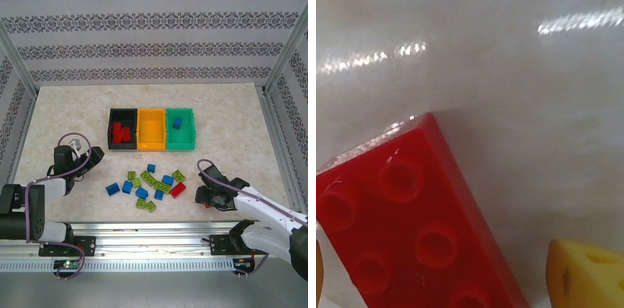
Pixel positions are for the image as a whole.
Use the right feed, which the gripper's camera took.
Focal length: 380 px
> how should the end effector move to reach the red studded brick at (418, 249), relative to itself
Left: 0.4 centimeters, up: 1.1 centimeters, back: 0.8 centimeters.
